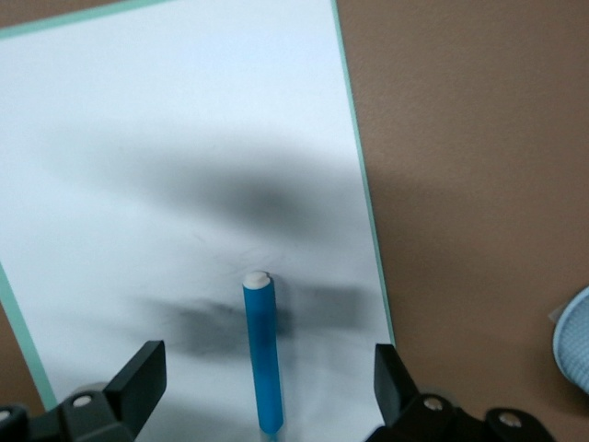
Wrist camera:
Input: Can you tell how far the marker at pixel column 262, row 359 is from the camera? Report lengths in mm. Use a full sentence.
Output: From where the picture was taken, the marker at pixel column 262, row 359 is about 205 millimetres away.
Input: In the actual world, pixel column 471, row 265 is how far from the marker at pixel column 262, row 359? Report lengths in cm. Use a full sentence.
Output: The straight-line distance between pixel column 471, row 265 and the marker at pixel column 262, row 359 is 13.5 centimetres.
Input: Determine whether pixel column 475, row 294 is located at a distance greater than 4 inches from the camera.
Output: yes
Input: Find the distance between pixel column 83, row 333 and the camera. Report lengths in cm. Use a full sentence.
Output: In camera coordinates, pixel column 83, row 333 has a depth of 21.1 centimetres.
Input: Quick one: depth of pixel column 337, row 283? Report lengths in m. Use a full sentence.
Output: In camera coordinates, pixel column 337, row 283 has a depth of 0.209 metres.
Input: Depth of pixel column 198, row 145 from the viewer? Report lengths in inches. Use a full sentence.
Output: Pixel column 198, row 145 has a depth from the camera of 7.6 inches.
